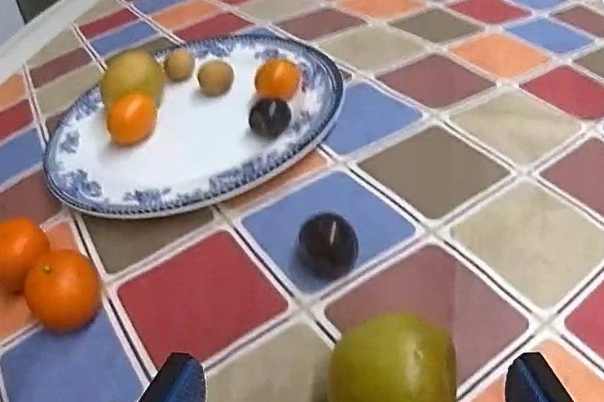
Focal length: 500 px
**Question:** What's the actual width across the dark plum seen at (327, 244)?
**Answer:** 3.0cm

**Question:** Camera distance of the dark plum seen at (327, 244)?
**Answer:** 22.4cm

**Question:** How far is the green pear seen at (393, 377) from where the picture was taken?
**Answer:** 15.3cm

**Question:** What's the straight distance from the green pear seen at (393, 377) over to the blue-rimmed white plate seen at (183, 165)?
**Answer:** 20.6cm

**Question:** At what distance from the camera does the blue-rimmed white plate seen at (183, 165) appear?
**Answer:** 29.9cm

